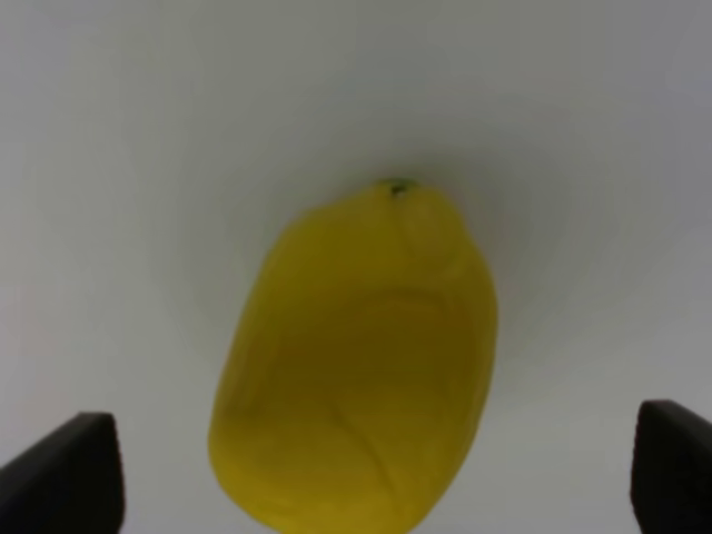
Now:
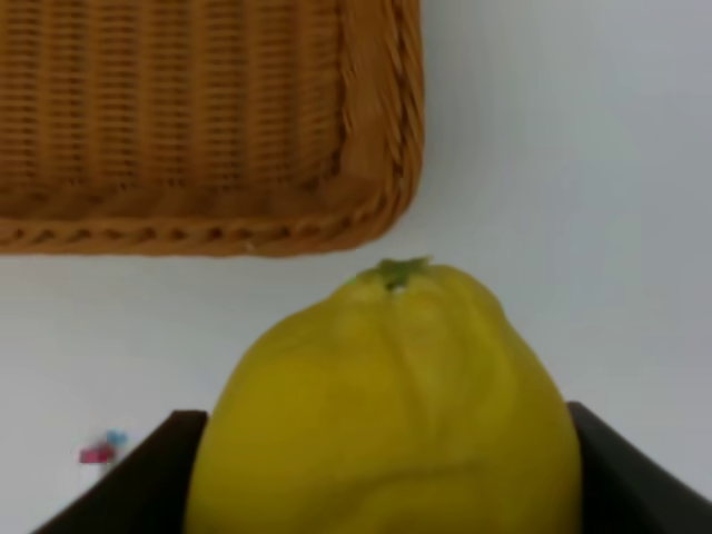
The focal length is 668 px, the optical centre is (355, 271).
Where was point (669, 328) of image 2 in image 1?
out of view
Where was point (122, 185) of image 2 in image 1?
out of view
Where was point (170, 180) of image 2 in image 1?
out of view
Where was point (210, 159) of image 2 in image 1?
out of view
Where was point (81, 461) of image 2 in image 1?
moved
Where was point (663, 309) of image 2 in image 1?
out of view
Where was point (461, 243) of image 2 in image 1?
out of view
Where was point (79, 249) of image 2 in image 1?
out of view
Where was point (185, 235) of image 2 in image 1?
out of view
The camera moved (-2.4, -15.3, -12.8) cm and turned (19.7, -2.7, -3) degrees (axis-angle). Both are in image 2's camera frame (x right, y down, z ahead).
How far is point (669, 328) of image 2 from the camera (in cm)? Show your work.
Match in image 1: out of view, so can't triangulate
Depth ≈ 31.4 cm
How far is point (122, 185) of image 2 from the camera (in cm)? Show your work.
Match in image 1: out of view, so can't triangulate
Depth ≈ 31.7 cm
